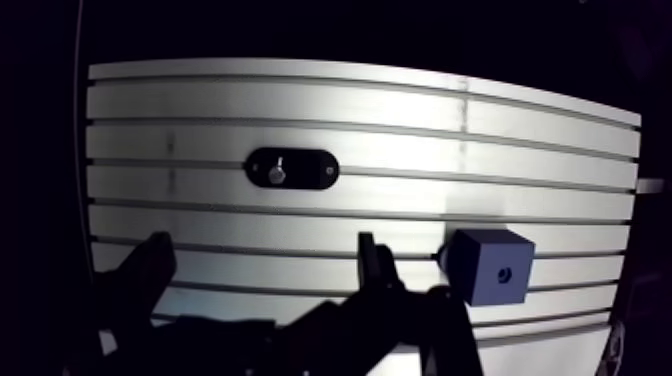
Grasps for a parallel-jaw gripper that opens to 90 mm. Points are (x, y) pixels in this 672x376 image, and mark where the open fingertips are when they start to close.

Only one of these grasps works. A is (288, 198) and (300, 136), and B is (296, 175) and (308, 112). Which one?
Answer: A

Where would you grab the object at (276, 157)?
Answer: [[291, 196], [294, 137]]

